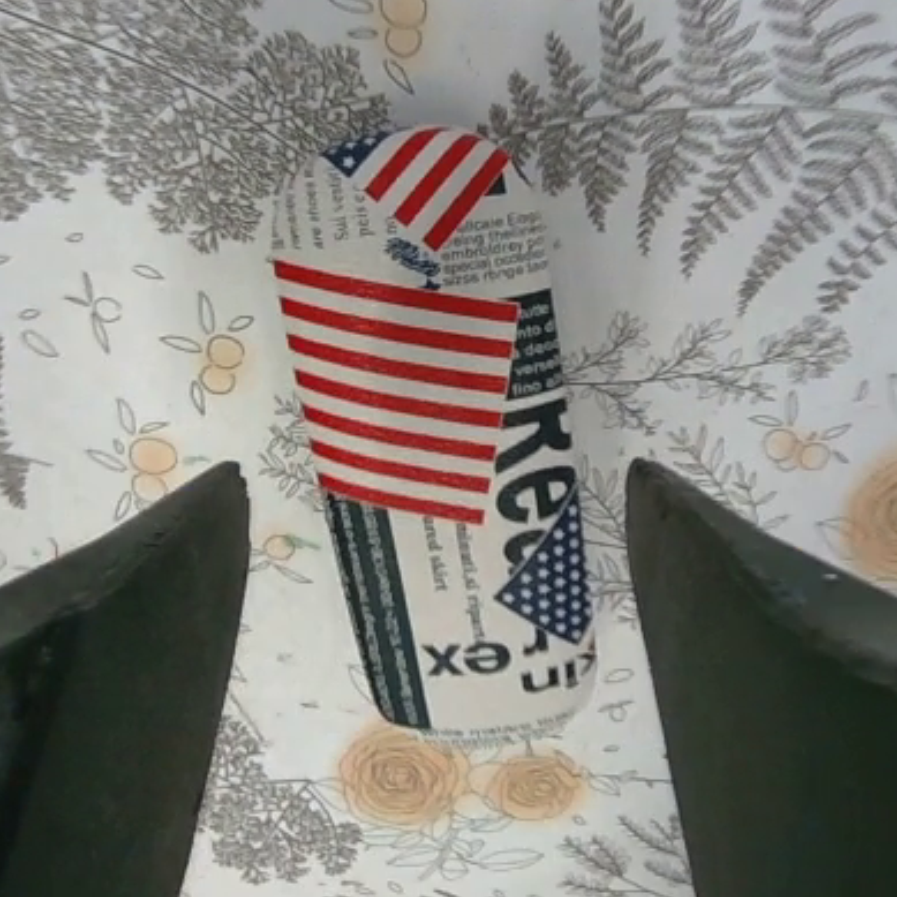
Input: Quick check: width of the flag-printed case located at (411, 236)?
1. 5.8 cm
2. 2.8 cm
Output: 1. 5.8 cm
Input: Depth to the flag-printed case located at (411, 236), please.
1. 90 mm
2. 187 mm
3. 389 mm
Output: 2. 187 mm
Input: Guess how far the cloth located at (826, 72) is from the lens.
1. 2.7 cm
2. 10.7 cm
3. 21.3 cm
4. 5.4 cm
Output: 3. 21.3 cm
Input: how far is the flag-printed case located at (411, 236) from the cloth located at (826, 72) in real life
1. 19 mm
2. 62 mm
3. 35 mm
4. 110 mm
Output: 4. 110 mm
